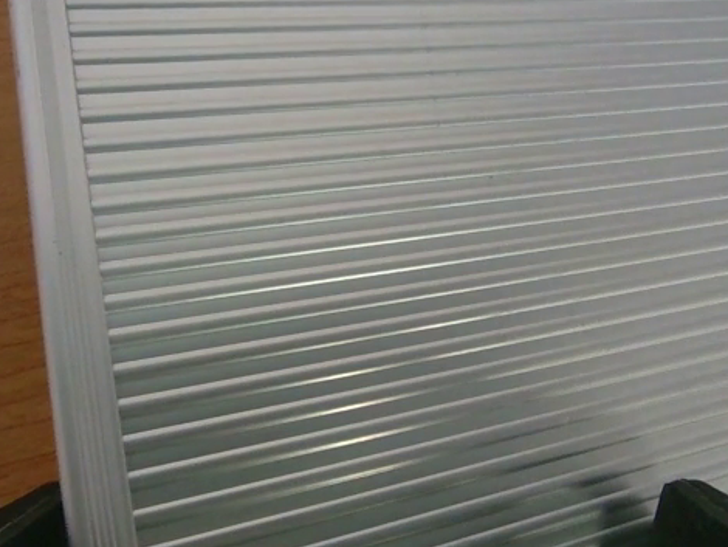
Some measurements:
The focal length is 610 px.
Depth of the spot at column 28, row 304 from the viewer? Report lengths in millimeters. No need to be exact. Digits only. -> 136
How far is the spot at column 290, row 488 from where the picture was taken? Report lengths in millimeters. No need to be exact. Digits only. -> 85
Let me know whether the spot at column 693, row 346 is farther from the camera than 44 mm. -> yes
